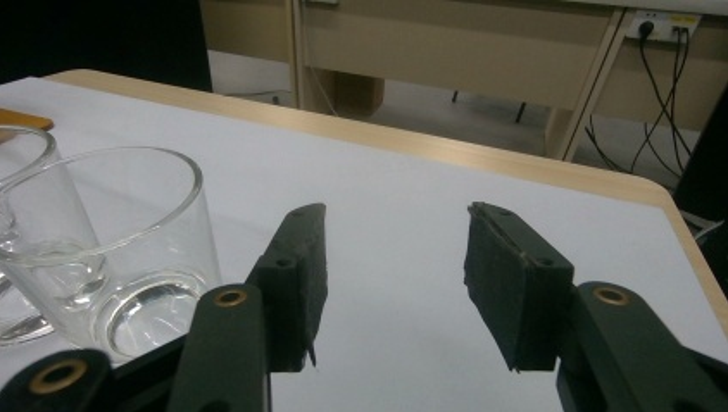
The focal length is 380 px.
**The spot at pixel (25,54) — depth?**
107.7 centimetres.

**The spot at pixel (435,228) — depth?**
26.5 centimetres.

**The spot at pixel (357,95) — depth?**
208.5 centimetres.

